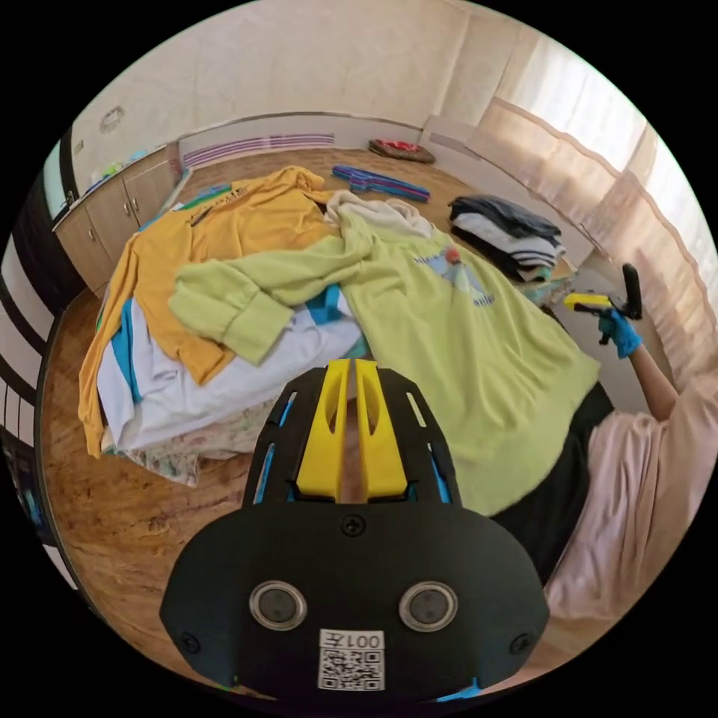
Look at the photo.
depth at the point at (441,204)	33.3 in
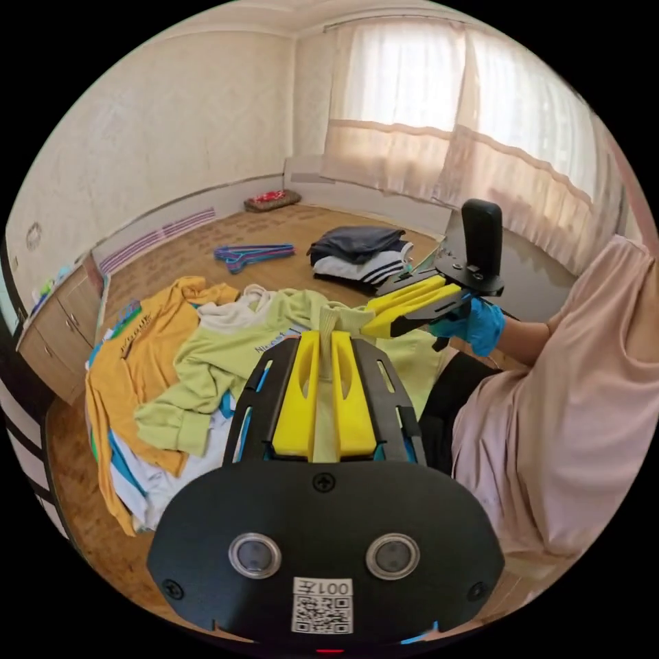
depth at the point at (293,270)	35.9 in
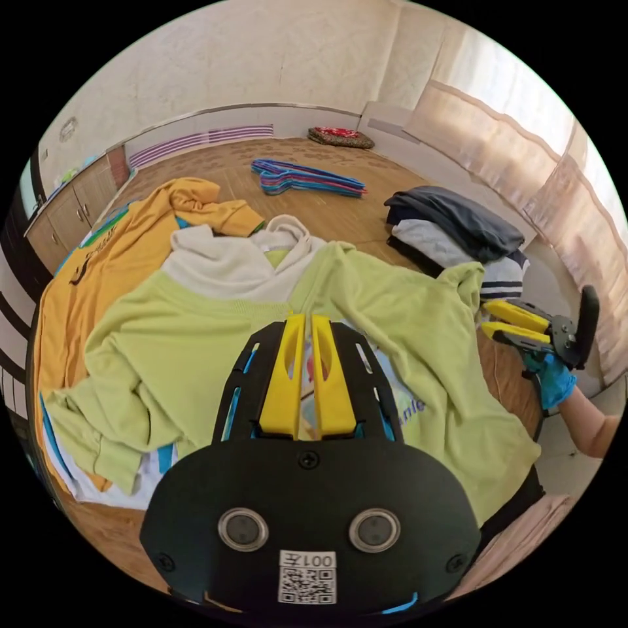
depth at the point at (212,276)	10.1 in
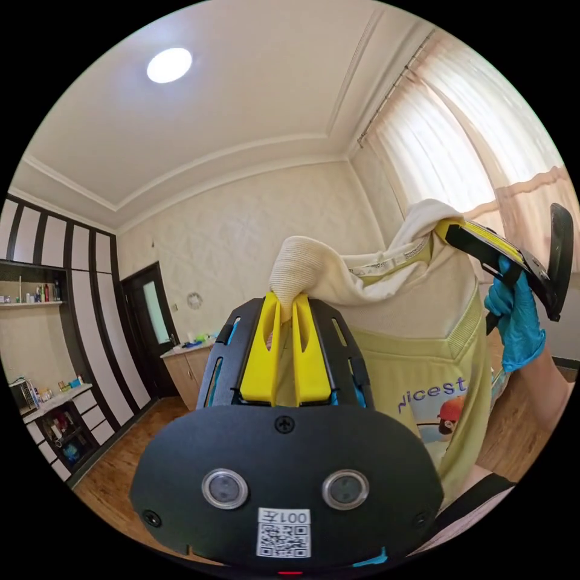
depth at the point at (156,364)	94.9 in
